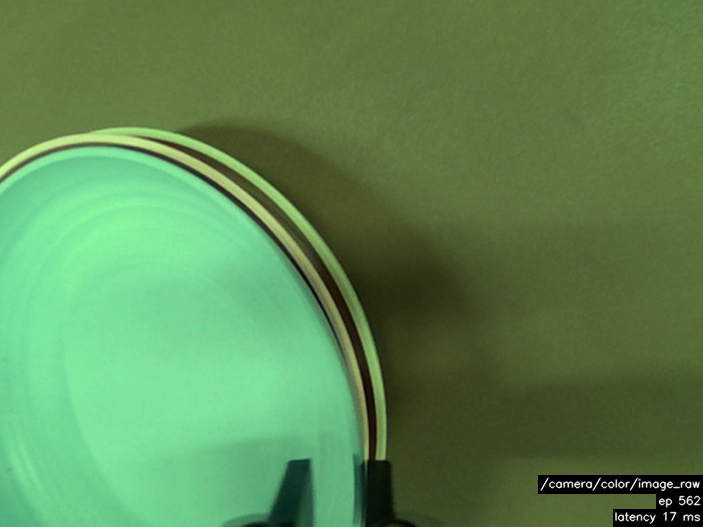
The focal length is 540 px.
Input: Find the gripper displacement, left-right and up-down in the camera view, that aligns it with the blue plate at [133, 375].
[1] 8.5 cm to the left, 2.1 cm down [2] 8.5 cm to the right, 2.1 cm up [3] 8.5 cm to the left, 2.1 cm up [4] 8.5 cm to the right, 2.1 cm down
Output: 3
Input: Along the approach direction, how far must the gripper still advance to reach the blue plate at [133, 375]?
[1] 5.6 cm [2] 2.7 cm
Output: 1
